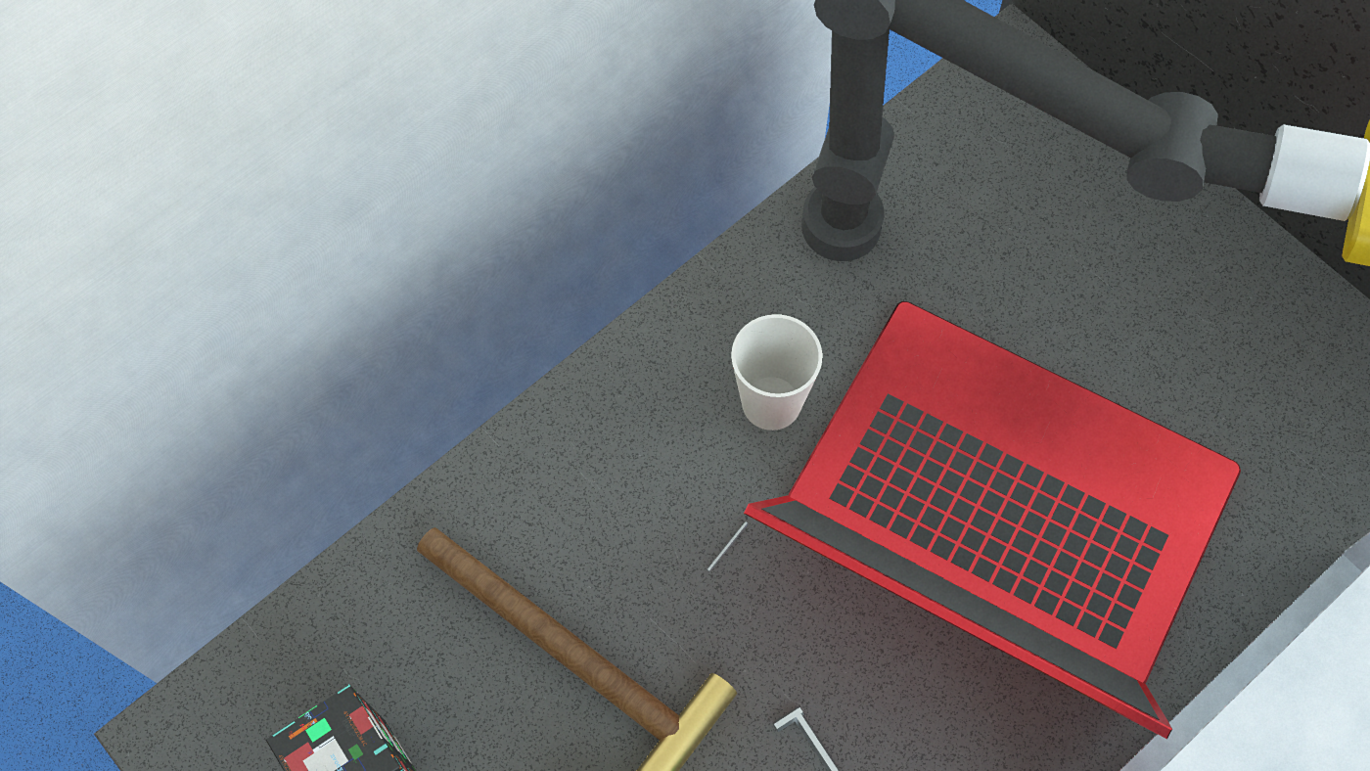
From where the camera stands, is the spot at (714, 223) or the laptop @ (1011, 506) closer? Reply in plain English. Comparing how far the spot at (714, 223) and the laptop @ (1011, 506) are from the camera, the nearer is the laptop @ (1011, 506).
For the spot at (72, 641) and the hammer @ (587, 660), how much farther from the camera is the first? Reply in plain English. Compared with the hammer @ (587, 660), the spot at (72, 641) is farther from the lens by 0.80 metres.
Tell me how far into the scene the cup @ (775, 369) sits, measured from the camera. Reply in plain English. The camera sees the cup @ (775, 369) at a depth of 1.32 metres.
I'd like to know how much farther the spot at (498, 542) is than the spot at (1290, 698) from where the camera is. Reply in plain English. The depth offset of the spot at (498, 542) relative to the spot at (1290, 698) is 0.35 metres.
